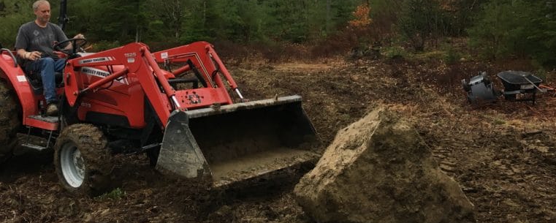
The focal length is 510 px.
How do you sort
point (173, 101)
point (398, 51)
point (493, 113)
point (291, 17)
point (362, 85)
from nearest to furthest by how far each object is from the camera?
point (173, 101) → point (493, 113) → point (362, 85) → point (398, 51) → point (291, 17)

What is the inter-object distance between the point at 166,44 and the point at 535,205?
1525 centimetres

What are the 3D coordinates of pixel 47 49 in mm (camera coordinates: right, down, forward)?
(-2629, -709, 5668)

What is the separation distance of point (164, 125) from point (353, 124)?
1.65 metres

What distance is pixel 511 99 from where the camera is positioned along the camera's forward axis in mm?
9232

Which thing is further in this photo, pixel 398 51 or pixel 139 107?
pixel 398 51

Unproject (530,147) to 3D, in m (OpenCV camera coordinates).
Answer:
(3.01, 0.43, 6.22)

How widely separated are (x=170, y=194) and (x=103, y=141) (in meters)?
0.78

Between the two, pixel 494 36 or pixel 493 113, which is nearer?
pixel 493 113

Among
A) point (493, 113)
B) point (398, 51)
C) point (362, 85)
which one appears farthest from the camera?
point (398, 51)

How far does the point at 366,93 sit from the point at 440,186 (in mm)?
7229

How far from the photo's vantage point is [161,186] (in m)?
4.67

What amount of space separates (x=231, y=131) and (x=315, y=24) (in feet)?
68.2

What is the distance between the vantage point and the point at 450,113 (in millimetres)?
8636

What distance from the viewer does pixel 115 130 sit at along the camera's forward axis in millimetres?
5267

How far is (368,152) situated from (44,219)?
2.69 metres

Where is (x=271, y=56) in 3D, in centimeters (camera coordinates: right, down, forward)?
(-24, -192, 1774)

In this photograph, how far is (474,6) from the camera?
19.9 meters

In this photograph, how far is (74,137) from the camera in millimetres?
4539

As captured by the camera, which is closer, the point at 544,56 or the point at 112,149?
the point at 112,149

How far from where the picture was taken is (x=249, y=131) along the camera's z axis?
16.8 ft

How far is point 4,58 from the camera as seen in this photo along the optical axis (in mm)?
5562

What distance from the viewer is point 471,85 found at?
938 cm
